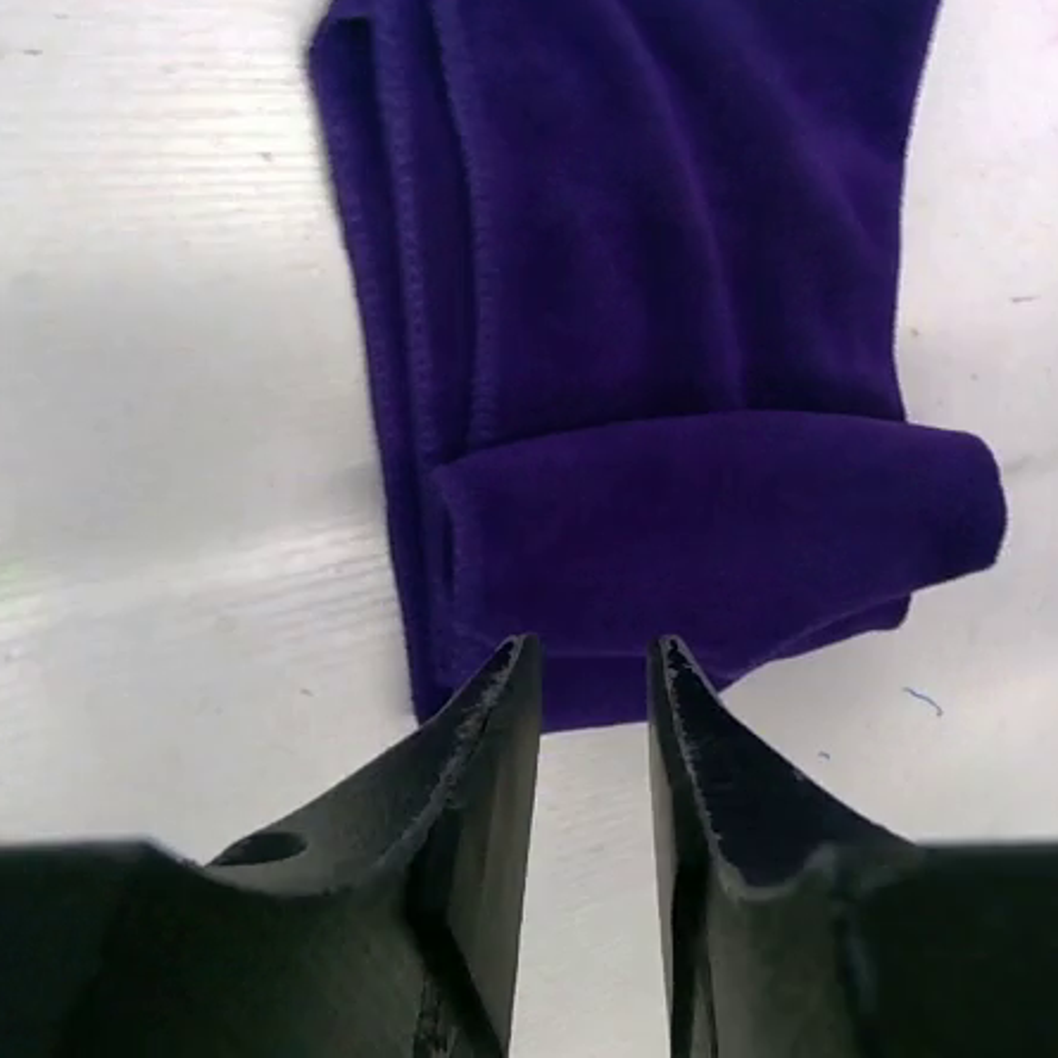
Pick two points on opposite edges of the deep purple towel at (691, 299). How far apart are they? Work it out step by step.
Real size ≈ 14.4 cm
Endpoints: (366, 333), (896, 278)
Size in pixels = √((896 − 366)² + (333 − 278)²) = 533 px
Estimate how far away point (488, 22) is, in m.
0.200
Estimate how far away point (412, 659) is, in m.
0.240
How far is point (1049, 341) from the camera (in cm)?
32.2
